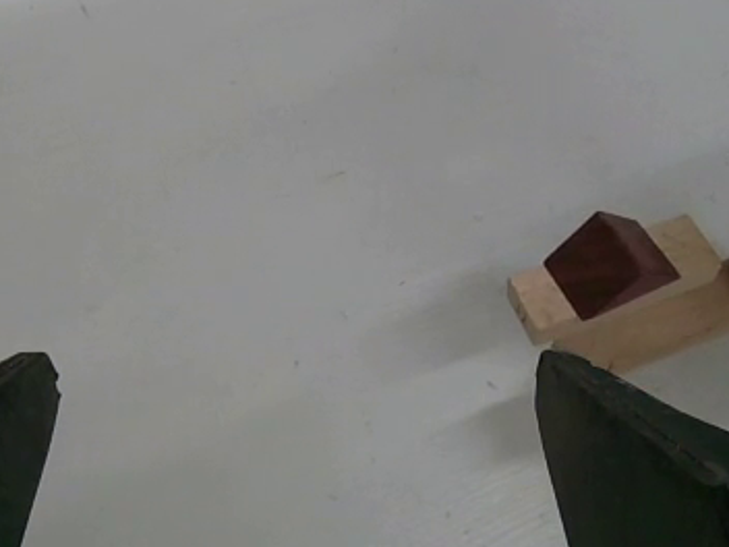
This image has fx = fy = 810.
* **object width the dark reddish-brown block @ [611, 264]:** 3.7 cm
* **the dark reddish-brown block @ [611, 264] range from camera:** 28.8 cm
